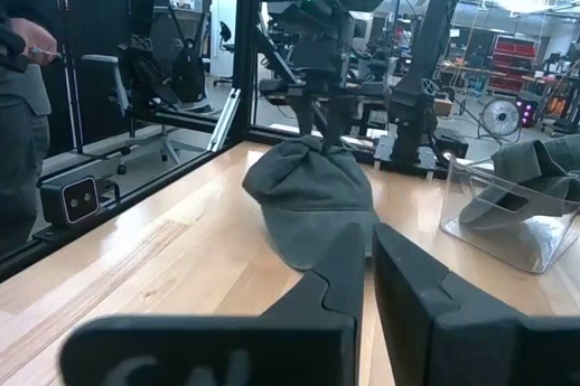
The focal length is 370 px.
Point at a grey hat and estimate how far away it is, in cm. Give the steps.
Position in the image: (308, 186)
Edge pixels: (267, 228), (366, 178)
Size in the image = √((366 − 267)² + (228 − 178)²) = 111 px
True size ≈ 14.9 cm
Distance from the camera = focal length × true size / size in the image = 370 × 14.9 / 111 = 49.7 cm
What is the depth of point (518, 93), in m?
4.03
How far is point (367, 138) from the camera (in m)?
0.94
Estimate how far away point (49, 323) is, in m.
0.29
